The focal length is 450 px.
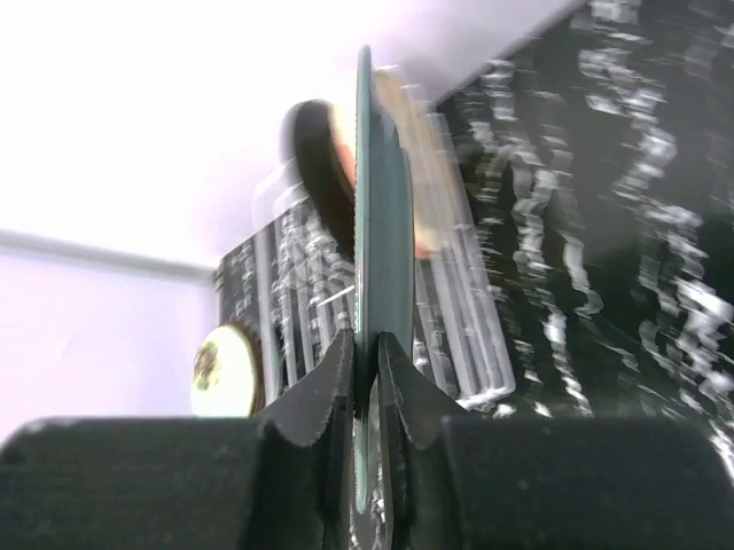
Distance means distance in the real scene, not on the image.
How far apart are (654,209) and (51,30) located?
0.615m

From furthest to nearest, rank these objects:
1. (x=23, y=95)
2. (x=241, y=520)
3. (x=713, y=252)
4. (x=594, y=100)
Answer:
(x=23, y=95), (x=594, y=100), (x=713, y=252), (x=241, y=520)

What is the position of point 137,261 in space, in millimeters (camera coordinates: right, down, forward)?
(-508, -39, 967)

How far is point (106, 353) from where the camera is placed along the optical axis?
885 mm

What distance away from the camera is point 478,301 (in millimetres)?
516

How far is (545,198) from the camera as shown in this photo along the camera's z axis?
47.7cm

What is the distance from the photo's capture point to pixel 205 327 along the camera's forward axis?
1.045 m

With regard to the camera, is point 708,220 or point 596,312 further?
point 596,312

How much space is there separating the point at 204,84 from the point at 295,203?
31.3 centimetres

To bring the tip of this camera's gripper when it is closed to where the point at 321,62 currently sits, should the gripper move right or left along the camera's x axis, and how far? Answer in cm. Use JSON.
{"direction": "left", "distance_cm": 5.8}

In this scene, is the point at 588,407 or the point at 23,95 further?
the point at 23,95

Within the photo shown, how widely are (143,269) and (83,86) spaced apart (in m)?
0.525

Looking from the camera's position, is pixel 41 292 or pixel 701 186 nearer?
pixel 701 186

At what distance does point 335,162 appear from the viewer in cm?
44.2

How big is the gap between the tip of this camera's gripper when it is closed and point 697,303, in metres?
0.343

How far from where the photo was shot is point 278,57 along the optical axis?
520 mm

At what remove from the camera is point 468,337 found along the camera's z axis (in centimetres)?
51.7

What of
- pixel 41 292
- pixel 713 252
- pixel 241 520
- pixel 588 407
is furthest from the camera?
pixel 41 292

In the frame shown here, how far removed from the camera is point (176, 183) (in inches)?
29.01

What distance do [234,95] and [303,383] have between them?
0.559 metres

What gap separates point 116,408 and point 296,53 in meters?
0.746

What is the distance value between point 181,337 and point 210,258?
0.617 feet

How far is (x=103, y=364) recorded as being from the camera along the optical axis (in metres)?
0.875

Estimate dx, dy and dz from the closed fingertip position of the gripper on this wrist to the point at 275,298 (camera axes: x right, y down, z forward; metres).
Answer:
(-0.176, 0.015, 0.685)

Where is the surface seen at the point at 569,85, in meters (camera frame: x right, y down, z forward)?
(0.212, -0.209, 0.477)

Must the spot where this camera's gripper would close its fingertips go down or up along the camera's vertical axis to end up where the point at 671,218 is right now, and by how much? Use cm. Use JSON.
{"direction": "up", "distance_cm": 7.3}

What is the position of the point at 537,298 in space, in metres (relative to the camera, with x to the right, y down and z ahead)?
(0.172, 0.019, 0.465)
